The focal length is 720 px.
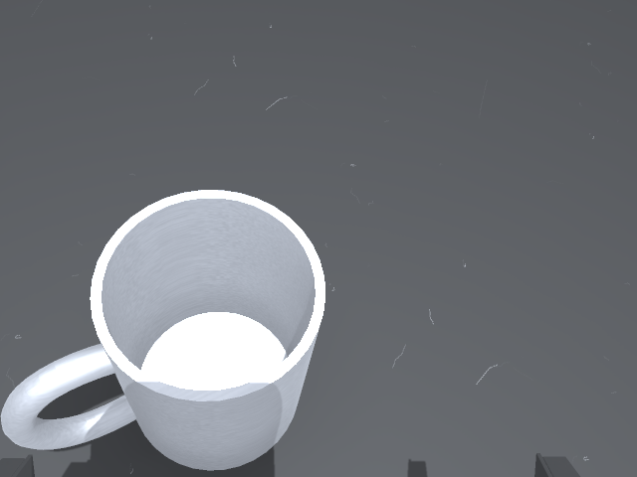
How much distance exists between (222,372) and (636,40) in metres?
0.310

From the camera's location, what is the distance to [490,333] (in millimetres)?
320

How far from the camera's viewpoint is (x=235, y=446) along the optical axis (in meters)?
0.250

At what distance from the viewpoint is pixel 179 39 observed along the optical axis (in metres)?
0.383

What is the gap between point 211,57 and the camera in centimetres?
37.9

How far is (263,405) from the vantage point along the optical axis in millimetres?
218

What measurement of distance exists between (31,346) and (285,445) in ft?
0.364

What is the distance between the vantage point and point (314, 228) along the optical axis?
0.337m

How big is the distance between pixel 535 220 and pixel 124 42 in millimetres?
229

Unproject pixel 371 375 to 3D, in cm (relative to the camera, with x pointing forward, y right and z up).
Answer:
(30.6, 2.3, -5.8)

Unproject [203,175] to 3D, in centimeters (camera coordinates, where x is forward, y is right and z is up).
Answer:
(34.4, -5.5, 3.0)

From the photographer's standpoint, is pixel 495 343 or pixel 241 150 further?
pixel 241 150

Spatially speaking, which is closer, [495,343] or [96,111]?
[495,343]

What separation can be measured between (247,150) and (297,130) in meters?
0.028

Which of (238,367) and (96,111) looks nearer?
(238,367)

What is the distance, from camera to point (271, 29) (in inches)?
15.48

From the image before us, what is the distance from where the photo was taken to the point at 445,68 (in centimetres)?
39.3
